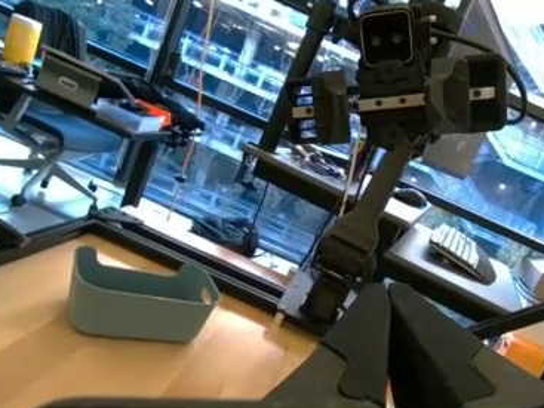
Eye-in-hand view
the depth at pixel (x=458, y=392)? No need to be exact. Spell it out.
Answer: Six centimetres
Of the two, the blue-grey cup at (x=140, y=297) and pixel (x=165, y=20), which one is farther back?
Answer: Pixel (x=165, y=20)
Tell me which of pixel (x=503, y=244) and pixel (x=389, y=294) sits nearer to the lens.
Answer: Pixel (x=389, y=294)
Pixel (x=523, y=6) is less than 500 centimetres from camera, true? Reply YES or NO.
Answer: YES
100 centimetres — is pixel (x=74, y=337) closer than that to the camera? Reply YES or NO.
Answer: YES
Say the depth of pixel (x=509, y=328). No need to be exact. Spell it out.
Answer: Sixty-five centimetres
